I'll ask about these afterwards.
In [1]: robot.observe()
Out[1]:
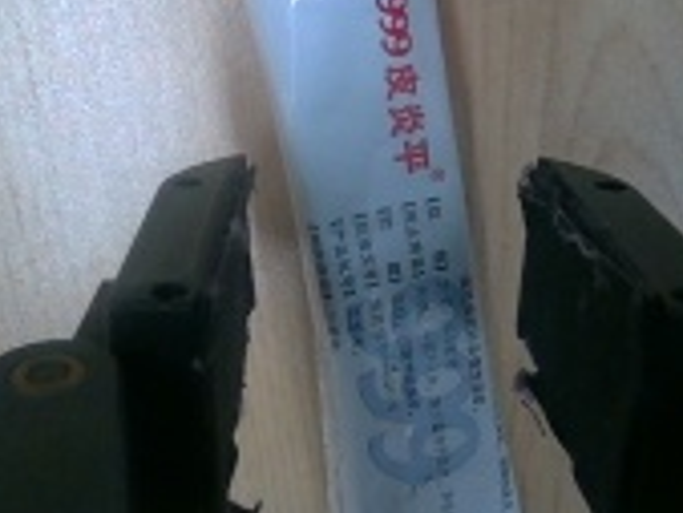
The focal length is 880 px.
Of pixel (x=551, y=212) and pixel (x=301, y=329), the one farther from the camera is pixel (x=301, y=329).
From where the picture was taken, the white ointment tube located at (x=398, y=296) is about 111 mm away.
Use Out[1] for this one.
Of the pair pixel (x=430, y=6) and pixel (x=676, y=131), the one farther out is pixel (x=676, y=131).
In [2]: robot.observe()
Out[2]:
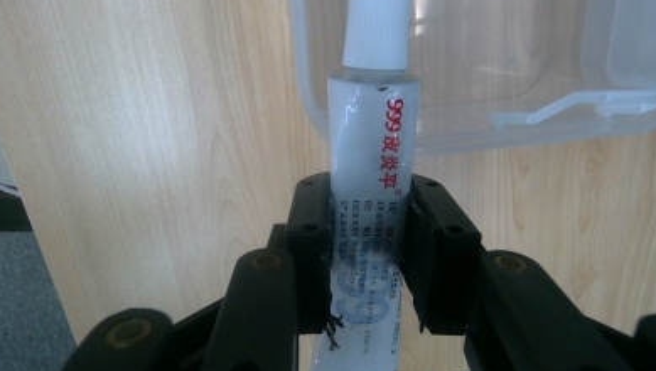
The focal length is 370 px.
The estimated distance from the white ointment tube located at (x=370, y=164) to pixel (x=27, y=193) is 248 mm.
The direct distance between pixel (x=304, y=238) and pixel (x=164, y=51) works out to 195 mm.
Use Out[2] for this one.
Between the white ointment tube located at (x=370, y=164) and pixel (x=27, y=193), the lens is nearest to the white ointment tube located at (x=370, y=164).
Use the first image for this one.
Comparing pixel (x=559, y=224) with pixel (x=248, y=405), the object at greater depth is pixel (x=248, y=405).
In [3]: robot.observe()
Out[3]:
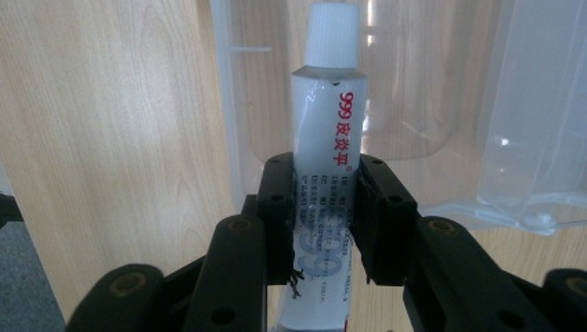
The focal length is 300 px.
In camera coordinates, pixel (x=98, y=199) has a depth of 241 mm.
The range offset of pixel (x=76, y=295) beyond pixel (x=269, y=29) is 53 mm.
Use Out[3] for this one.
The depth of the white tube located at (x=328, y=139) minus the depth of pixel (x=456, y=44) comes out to -150 mm.
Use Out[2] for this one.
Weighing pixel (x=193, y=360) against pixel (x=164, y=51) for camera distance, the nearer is pixel (x=193, y=360).
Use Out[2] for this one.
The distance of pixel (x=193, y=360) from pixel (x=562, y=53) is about 297 mm.
